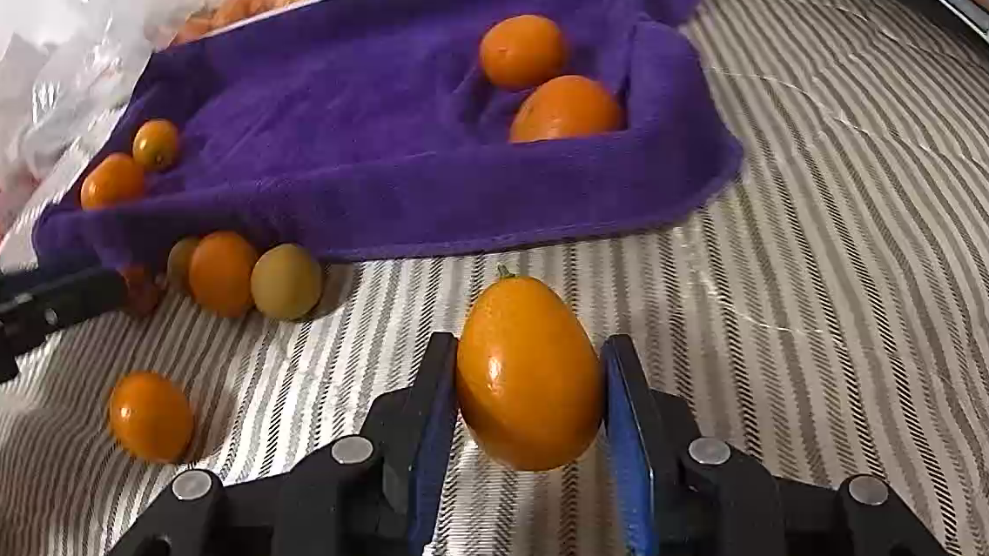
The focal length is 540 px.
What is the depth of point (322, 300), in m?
0.187
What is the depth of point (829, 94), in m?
0.215
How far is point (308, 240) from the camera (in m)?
0.191
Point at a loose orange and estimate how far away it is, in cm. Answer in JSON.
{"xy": [151, 414], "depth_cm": 13.3}
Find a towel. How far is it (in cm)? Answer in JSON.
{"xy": [364, 108], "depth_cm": 27.1}
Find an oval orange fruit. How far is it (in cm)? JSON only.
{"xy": [528, 374], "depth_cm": 9.8}
